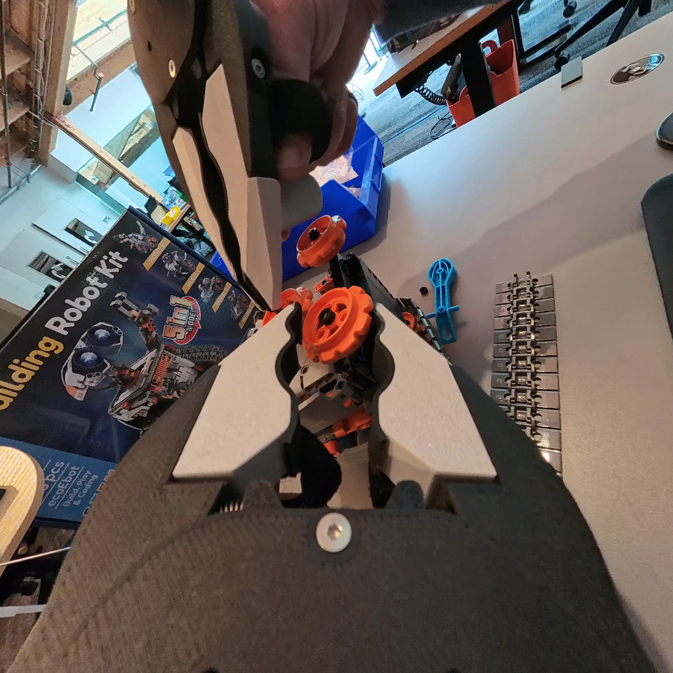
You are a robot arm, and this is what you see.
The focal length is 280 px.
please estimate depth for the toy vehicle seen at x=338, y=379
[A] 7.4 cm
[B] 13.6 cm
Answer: [B] 13.6 cm
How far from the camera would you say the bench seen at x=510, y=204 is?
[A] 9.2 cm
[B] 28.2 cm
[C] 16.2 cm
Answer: [B] 28.2 cm
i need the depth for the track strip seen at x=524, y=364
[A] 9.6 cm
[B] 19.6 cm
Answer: [B] 19.6 cm
